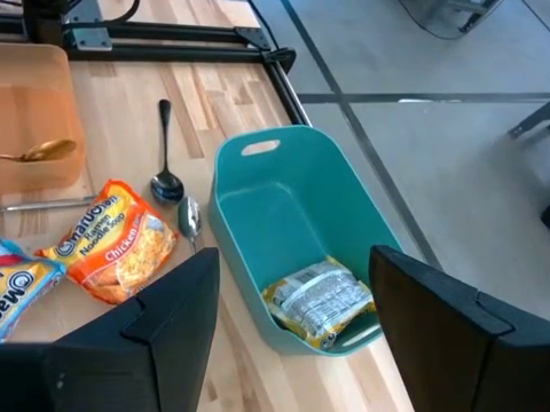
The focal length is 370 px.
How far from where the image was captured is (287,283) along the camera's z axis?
479 mm

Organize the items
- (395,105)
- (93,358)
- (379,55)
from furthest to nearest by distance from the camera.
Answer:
(379,55) > (395,105) > (93,358)

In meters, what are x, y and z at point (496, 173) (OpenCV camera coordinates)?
(1.411, -0.208, 2.390)

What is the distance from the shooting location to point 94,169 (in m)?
0.49

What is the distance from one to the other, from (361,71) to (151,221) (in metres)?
2.29

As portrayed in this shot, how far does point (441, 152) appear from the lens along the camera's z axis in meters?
2.28

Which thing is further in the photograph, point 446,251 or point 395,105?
point 395,105

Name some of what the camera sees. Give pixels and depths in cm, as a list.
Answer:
- dark spoon [166, 177]: 51.2 cm
- gold spoon bowl [47, 149]: 46.4 cm

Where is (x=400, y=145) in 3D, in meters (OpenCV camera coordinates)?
(0.729, -0.351, 2.182)

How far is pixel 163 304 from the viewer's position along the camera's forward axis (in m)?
0.07

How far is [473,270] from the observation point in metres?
1.91

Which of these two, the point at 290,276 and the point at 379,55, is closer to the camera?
the point at 290,276

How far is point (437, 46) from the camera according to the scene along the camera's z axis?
9.752 feet

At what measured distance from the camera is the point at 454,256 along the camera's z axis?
75.13 inches

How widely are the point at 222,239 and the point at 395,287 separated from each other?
38.9cm

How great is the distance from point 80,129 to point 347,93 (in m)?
2.00

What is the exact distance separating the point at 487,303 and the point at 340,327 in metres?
0.37

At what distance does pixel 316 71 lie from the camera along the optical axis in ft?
7.43
